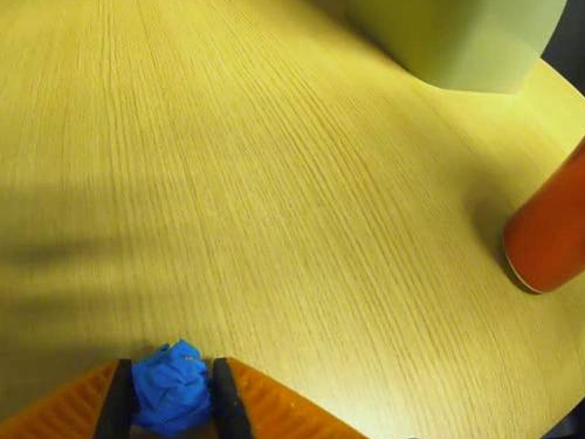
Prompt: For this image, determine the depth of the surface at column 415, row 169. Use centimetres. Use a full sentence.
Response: The estimated depth of the surface at column 415, row 169 from the camera is 24.4 centimetres.

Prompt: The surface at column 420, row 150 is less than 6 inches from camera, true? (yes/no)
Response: no

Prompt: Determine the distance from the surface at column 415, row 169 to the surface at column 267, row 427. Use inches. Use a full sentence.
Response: The surface at column 415, row 169 and the surface at column 267, row 427 are 8.0 inches apart.

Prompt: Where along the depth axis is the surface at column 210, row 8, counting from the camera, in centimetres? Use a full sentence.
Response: The surface at column 210, row 8 is at a depth of 34.2 centimetres.

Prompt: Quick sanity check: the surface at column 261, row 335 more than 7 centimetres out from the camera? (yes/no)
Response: yes

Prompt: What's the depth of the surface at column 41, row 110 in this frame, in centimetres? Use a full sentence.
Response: The surface at column 41, row 110 has a depth from the camera of 20.4 centimetres.

